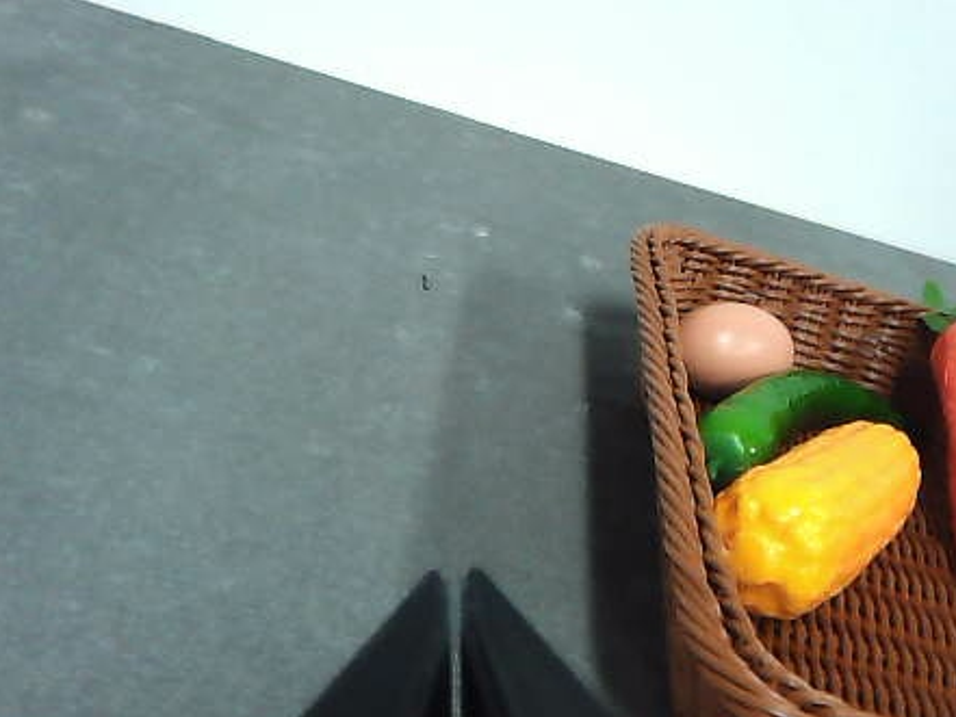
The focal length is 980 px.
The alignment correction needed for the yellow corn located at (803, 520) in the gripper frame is 10 cm to the right and 8 cm down.
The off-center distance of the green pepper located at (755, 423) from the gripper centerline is 11 cm to the right.
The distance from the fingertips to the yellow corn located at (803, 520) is 20 cm.
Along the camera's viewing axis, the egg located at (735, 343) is 42 cm out.
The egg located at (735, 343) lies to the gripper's right.
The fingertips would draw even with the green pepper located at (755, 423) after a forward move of 24 cm.
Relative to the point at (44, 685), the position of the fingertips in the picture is higher.
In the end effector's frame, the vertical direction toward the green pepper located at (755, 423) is down.
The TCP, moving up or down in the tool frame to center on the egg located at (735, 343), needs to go 7 cm down.
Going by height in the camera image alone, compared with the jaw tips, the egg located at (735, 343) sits higher.
